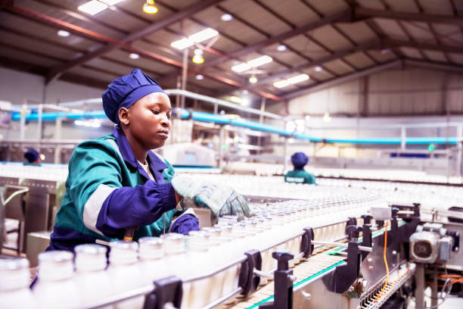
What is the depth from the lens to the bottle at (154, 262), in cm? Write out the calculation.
Edges: (147, 237), (158, 279)
Physical size across the line of sight ≈ 7.8 cm
Apparent size = √((158 - 147)² + (279 - 237)²) = 43 px
Focal length ≈ 380 px
Distance = focal length × physical size / apparent size = 380 × 7.8 / 43 = 68.9 cm
